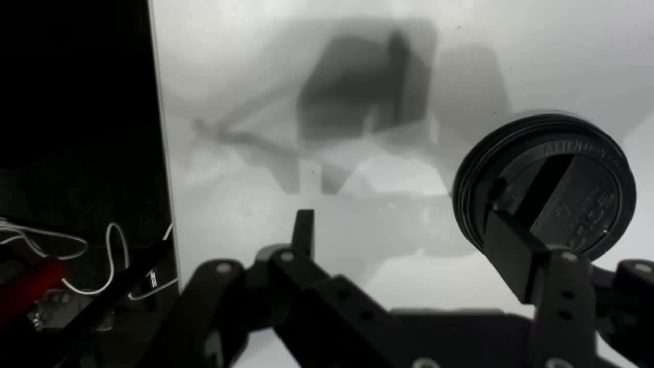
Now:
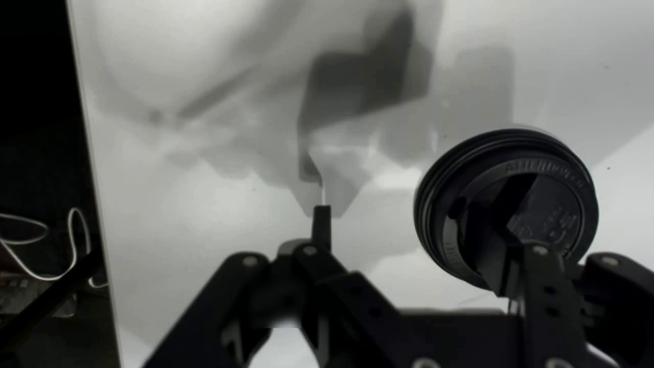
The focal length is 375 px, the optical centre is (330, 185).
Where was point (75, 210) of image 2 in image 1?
[114, 226]
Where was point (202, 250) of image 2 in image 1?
[264, 232]
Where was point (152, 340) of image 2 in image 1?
hidden
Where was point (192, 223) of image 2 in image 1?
[256, 205]
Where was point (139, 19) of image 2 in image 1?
[212, 15]
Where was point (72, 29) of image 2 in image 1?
[152, 28]
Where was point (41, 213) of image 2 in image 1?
[81, 230]
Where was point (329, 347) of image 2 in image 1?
on the gripper
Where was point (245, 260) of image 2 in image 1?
on the gripper
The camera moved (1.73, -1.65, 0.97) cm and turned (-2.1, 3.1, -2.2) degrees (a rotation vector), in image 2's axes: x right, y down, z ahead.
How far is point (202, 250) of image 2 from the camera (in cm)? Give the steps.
In image 1: (264, 232)
Lens distortion: small
Corrected for the turn = (264, 232) rotated by (2.1, -3.1, 2.2) degrees = (242, 216)
Shift in x = 242 - 202 = 40 px
Pixels from centre = 242 - 330 = -88 px
Depth = (focal length * move right - pixels from centre * move ahead) / shift = (375 * 1.73 - (-88) * 0.97) / 40 = (648.75 - (-85.36)) / 40 = 734.11 / 40 = 18.4 cm
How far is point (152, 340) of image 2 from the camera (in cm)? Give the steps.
In image 1: hidden, so can't triangulate
Estimated depth: about 20.6 cm
